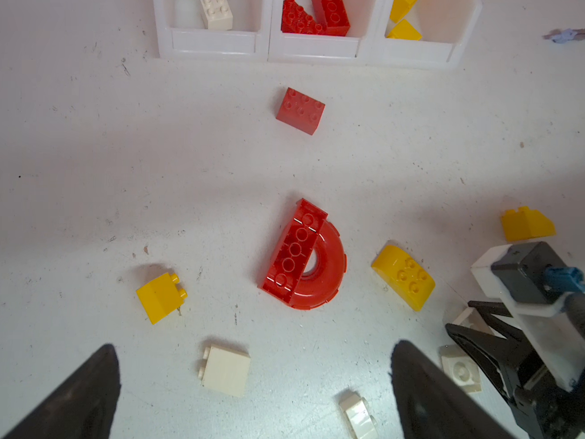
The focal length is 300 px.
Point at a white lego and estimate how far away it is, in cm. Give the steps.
Location: (224, 373)
Edges: (204, 365), (247, 376)
Size in pixels = √((247 - 204)² + (376 - 365)²) = 44 px
Actual size ≈ 3.9 cm
Distance = focal length × actual size / size in pixels = 300 × 3.9 / 44 = 26.6 cm
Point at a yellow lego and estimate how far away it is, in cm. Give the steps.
Location: (396, 267)
Edges: (393, 288), (417, 264)
Size in pixels = √((417 - 393)² + (288 - 264)²) = 34 px
Actual size ≈ 3.5 cm
Distance = focal length × actual size / size in pixels = 300 × 3.5 / 34 = 30.9 cm
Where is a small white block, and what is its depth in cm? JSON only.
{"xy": [363, 428], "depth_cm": 27.0}
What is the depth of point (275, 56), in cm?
33.9
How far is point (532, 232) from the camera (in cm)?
32.5
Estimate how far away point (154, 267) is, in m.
0.30
